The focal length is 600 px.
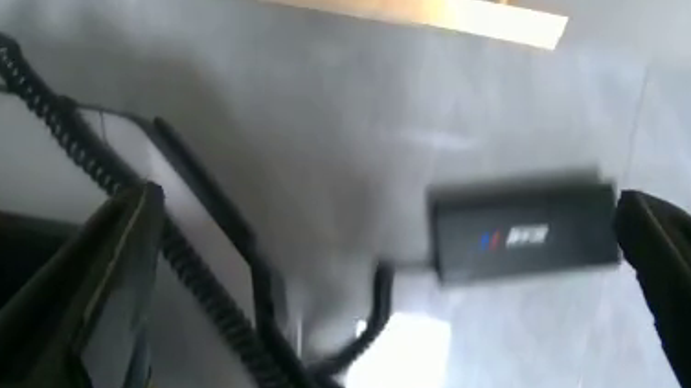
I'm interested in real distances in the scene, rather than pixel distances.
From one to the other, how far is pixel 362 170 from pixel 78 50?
369 millimetres

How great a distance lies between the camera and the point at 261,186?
0.755 m

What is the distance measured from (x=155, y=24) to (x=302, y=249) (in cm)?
32.2

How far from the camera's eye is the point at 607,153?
735 millimetres

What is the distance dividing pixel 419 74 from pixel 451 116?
6.4cm

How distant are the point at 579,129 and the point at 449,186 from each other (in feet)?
0.559

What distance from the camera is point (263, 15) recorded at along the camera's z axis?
717 mm

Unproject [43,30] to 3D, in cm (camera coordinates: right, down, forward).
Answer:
(-35.9, -19.3, 72.3)

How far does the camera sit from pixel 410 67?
0.721 m

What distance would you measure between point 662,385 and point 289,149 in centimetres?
58.0

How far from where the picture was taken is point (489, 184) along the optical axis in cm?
75.2

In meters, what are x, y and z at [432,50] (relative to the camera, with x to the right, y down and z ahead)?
(0.102, -0.167, 0.716)

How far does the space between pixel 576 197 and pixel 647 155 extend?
0.099 m

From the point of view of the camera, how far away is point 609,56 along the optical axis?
0.712 metres

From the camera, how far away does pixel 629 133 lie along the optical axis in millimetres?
729

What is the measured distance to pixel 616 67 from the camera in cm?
71.4

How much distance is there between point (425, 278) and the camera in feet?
2.544

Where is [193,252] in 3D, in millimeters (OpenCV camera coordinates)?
(-94, 37, 370)
